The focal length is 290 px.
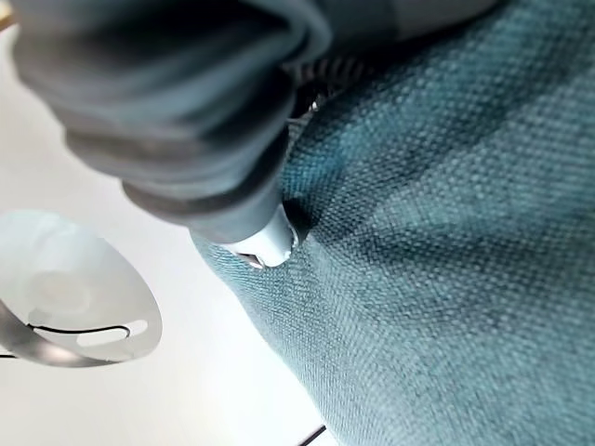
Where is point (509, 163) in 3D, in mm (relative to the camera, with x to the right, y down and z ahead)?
(55, -19, 71)

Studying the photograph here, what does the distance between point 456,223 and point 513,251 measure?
16 mm

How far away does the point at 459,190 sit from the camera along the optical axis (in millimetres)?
79

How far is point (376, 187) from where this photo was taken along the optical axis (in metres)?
0.091

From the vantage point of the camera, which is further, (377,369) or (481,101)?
(377,369)

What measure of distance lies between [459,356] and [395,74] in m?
0.086

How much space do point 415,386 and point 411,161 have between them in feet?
0.277

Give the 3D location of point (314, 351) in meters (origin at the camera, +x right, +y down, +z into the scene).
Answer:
(0.015, 0.056, 0.144)

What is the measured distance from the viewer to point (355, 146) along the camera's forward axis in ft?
0.286

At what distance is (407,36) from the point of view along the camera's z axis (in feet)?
0.229

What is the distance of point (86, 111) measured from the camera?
0.044 meters

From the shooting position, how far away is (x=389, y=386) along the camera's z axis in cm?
12.3

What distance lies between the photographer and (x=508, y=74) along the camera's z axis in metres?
0.065

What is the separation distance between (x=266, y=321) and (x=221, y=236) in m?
0.085

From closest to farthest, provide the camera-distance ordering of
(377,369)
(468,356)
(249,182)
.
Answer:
1. (249,182)
2. (468,356)
3. (377,369)

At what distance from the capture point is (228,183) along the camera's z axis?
0.062 m

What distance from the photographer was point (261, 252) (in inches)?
3.74

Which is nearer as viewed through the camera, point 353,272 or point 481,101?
point 481,101

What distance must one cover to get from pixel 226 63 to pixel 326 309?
0.332ft

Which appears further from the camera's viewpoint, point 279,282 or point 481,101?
point 279,282

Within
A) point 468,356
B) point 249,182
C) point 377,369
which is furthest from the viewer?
point 377,369

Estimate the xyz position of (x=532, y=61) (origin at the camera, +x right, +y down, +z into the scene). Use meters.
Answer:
(0.052, -0.037, 0.061)
